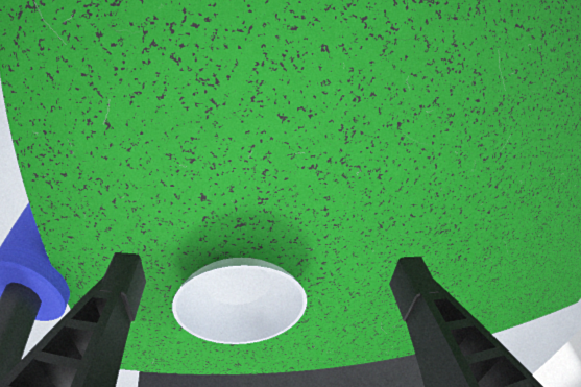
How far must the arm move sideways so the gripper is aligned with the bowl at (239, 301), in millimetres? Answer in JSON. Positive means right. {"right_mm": -19}
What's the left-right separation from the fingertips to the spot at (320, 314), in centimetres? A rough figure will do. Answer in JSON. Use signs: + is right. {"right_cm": 7}
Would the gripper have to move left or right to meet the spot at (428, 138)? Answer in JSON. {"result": "right"}
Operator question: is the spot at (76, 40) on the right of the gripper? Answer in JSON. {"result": false}
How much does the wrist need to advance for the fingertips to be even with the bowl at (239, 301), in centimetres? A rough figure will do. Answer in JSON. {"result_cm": 13}
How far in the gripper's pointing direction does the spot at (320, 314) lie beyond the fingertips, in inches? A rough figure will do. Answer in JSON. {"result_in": 6}
